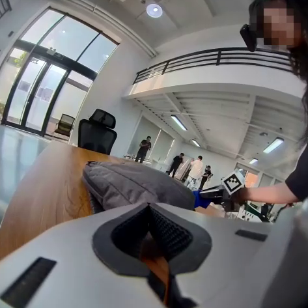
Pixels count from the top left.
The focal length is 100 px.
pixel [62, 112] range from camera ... 2.4 m.
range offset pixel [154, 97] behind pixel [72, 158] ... 2.7 m.
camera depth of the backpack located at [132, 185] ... 0.2 m.
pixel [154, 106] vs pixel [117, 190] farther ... Pixel [154, 106].
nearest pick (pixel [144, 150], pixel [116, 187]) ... Pixel [116, 187].
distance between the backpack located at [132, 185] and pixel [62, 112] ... 4.0 m.
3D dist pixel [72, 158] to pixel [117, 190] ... 0.5 m.
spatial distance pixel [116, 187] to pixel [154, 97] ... 3.5 m.
